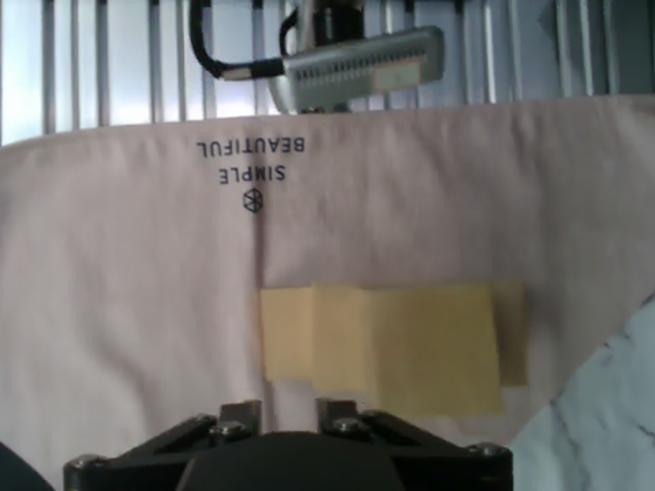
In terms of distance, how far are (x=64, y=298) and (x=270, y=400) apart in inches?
6.73

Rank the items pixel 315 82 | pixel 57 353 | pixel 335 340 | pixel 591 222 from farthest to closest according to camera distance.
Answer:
pixel 591 222, pixel 57 353, pixel 335 340, pixel 315 82

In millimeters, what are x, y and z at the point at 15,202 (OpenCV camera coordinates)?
(-230, -32, 447)

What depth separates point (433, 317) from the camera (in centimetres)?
29.6

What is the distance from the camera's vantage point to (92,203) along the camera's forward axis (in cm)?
45.4

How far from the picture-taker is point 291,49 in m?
0.44

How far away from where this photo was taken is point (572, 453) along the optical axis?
0.48 m

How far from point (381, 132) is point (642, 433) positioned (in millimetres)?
308

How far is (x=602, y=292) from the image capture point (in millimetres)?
495

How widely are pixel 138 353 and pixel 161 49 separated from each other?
233 millimetres

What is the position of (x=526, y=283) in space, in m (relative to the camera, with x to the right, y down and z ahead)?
(0.154, 0.029, 0.488)

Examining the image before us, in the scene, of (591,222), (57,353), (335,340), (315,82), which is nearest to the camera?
(315,82)

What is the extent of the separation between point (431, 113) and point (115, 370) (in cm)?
30.9

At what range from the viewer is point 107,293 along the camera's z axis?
45.3cm

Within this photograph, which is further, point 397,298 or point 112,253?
point 112,253

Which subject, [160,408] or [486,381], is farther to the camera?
[160,408]

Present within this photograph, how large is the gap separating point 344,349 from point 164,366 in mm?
166

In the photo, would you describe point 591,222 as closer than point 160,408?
No

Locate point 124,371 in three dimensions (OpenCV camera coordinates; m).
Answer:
(-0.150, 0.093, 0.452)

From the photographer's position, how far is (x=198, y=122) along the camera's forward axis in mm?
462

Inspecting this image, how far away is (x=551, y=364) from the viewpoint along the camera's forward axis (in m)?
0.49

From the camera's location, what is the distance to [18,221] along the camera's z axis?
17.62 inches

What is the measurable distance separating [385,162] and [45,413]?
31.5 centimetres
